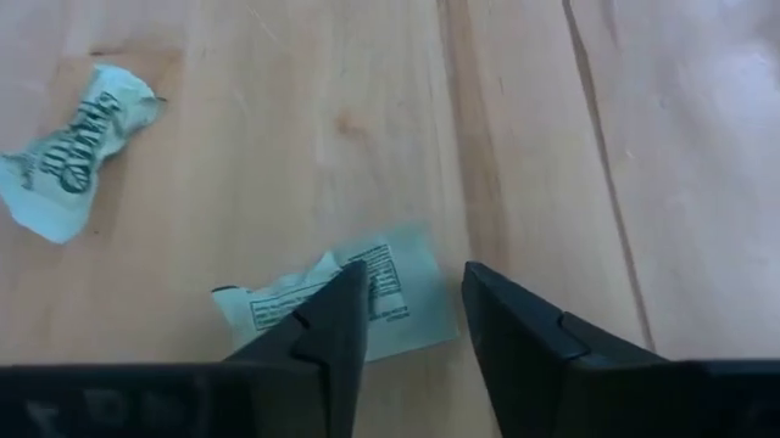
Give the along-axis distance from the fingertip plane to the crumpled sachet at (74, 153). 0.014 m more.
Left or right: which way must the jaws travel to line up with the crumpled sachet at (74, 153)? For the crumpled sachet at (74, 153), it's left.
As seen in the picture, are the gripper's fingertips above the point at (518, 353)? Yes.
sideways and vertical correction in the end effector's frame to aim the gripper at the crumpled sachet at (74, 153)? Move the gripper 0.098 m to the left and 0.033 m up.
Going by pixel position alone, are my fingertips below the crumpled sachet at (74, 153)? Yes.
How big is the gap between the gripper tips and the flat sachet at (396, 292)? The gap is 0.008 m.
